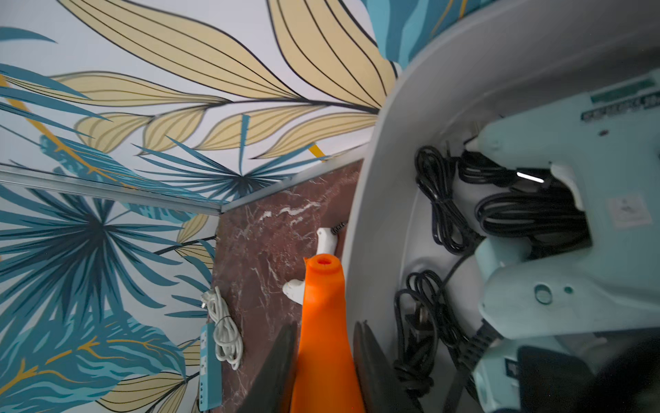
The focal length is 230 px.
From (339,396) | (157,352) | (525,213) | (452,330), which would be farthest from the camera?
(157,352)

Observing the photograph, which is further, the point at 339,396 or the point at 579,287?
the point at 579,287

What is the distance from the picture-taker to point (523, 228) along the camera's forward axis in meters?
0.16

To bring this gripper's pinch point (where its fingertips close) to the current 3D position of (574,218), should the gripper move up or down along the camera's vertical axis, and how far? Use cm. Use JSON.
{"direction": "up", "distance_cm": 4.2}

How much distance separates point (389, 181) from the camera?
220 mm

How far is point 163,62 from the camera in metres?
0.24

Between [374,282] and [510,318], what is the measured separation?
0.348 ft

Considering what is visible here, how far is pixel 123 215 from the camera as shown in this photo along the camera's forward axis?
0.62 metres

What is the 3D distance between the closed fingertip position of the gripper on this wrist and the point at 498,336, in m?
0.11

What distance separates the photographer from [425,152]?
22.5cm

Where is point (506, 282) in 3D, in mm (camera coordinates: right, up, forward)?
(106, -43, 135)

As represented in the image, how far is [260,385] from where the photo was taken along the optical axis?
0.06 m

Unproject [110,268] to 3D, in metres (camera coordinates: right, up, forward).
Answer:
(-0.541, -0.155, 0.588)

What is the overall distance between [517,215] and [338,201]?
0.22 metres

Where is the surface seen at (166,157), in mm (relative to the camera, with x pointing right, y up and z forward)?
(-298, 80, 440)

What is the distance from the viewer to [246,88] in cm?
26.5

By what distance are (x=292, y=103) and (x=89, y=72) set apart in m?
0.22

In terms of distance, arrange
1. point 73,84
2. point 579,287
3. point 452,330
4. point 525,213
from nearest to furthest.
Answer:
point 579,287 → point 525,213 → point 452,330 → point 73,84

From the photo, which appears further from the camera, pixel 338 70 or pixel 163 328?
pixel 163 328

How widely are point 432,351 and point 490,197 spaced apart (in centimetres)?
12.7

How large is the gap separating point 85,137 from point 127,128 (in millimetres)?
96

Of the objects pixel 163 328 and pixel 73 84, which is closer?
pixel 73 84

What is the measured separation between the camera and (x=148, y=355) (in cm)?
61.2

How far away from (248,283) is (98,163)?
38.1 centimetres

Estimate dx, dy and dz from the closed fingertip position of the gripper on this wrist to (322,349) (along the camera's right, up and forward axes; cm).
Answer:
(-0.1, 0.0, -0.9)

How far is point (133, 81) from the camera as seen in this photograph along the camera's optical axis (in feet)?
0.85

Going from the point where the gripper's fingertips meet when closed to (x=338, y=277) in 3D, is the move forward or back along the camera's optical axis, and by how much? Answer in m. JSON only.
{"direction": "forward", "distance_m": 0.026}
